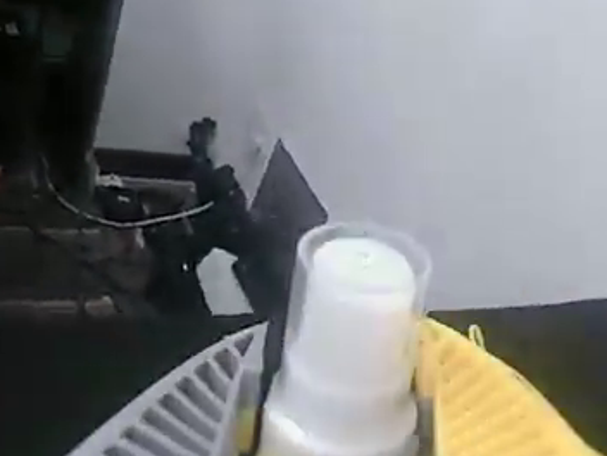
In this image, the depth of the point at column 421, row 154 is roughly 1123 millimeters.
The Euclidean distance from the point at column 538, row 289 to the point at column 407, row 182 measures 292 millimeters.
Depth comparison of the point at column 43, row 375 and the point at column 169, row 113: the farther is the point at column 169, row 113.
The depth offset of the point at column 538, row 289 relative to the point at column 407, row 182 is -221 millimeters.
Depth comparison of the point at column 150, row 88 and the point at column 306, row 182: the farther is the point at column 150, row 88.
